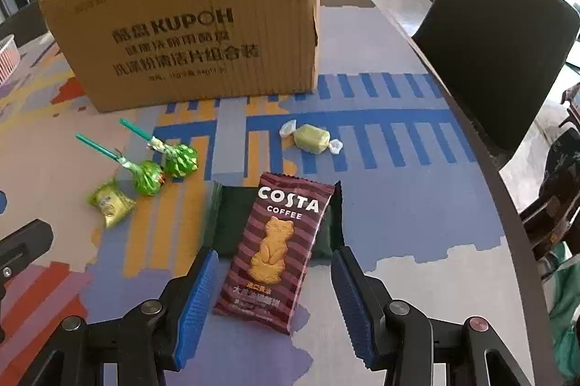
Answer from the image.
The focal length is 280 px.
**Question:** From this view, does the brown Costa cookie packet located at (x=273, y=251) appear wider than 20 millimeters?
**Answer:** yes

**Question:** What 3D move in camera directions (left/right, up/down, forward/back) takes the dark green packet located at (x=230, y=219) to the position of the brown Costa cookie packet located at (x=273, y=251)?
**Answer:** 28 millimeters to the right, 14 millimeters down, 24 millimeters back

